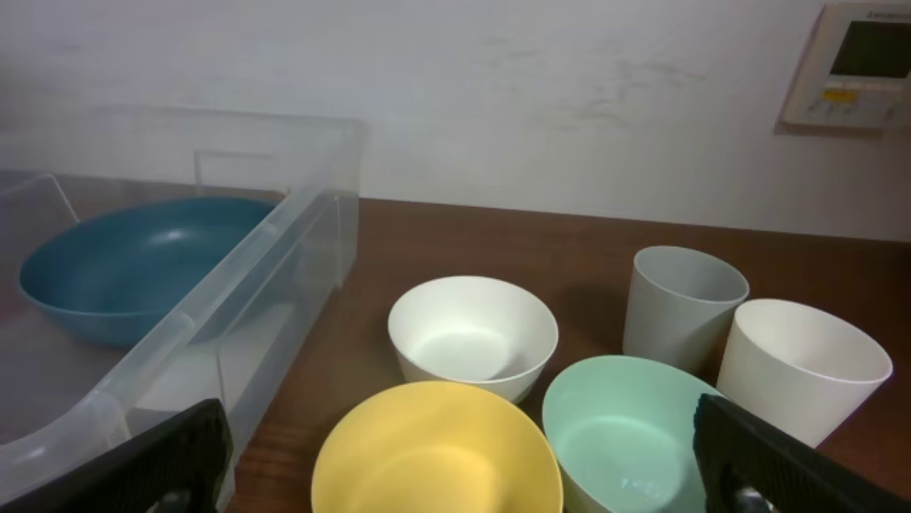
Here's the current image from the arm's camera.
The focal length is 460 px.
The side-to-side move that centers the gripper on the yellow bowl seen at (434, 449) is 1 centimeter left.
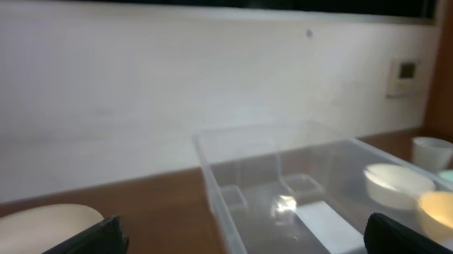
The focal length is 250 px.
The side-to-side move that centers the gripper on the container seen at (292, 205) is 9 centimeters right.
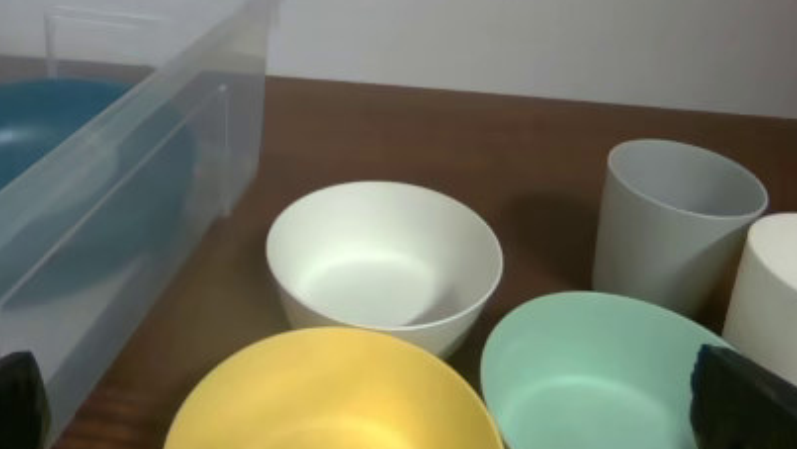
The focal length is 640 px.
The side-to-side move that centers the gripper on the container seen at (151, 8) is 14 centimeters left.
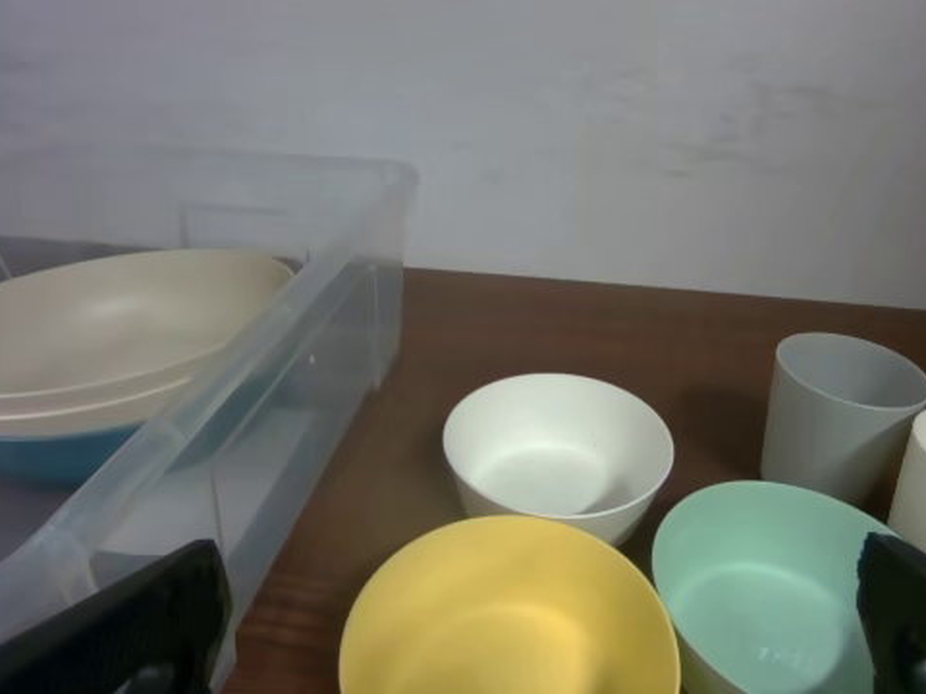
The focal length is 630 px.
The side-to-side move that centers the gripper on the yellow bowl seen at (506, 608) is 1 centimeter left.
